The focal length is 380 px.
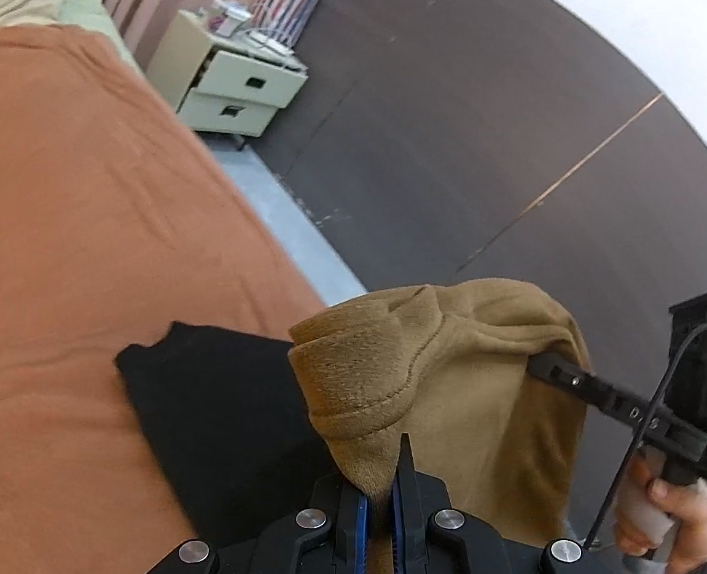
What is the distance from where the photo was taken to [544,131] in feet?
2.88

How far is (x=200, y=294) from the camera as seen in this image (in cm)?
30.4

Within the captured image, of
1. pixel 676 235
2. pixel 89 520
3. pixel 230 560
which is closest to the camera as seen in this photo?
pixel 230 560

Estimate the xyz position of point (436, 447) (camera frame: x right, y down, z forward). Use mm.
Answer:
(32, 62, 136)

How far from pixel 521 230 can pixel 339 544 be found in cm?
103.8

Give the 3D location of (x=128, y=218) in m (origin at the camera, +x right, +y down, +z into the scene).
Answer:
(-0.207, -0.070, 0.304)

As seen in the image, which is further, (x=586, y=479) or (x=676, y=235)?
(x=586, y=479)

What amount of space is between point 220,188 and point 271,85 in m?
0.90

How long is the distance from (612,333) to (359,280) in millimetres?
820

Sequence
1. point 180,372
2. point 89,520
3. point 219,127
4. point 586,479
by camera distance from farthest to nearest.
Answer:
point 219,127 → point 586,479 → point 180,372 → point 89,520

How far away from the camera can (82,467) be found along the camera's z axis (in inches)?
6.33

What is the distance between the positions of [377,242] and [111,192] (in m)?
0.97

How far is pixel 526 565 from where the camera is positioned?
0.06 m

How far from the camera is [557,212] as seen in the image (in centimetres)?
90.2

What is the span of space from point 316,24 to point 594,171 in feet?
3.51

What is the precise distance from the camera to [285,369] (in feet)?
0.93

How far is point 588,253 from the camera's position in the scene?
875 millimetres

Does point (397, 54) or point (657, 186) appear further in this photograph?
point (397, 54)

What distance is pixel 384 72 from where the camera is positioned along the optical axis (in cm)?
108.6

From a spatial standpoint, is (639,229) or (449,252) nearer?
(639,229)

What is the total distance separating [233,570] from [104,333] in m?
0.23

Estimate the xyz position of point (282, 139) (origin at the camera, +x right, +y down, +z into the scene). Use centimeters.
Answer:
(-26.9, -56.1, 134.2)

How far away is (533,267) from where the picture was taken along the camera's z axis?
96.8 centimetres
